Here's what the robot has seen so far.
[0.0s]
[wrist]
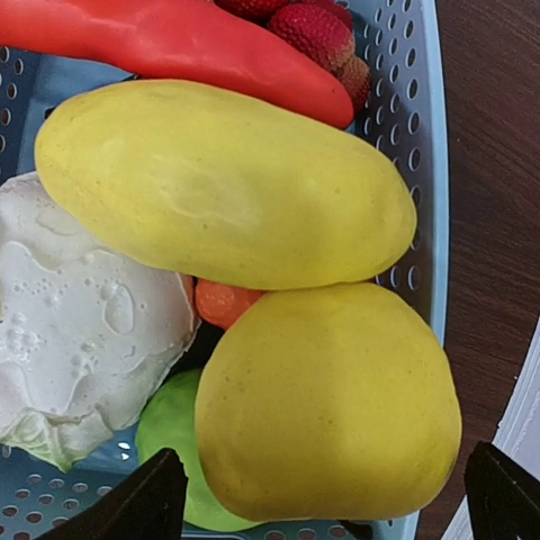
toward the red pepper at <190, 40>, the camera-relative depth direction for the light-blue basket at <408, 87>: closer
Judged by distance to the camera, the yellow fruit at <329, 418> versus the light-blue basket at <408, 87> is closer.
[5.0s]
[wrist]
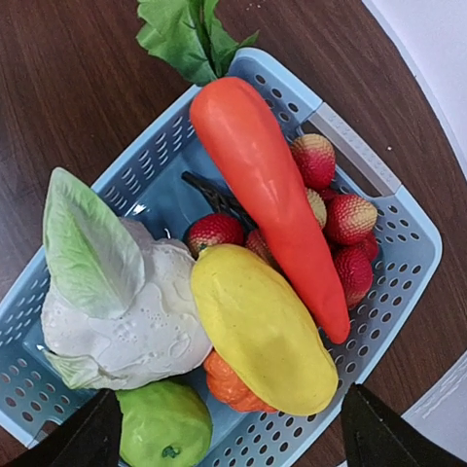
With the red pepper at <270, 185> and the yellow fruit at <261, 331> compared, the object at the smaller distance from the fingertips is the yellow fruit.
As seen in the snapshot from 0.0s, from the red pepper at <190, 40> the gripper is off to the right.
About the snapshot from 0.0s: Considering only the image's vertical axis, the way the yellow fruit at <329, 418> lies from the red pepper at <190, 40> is down.
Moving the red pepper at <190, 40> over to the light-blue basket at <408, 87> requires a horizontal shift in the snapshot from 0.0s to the right.
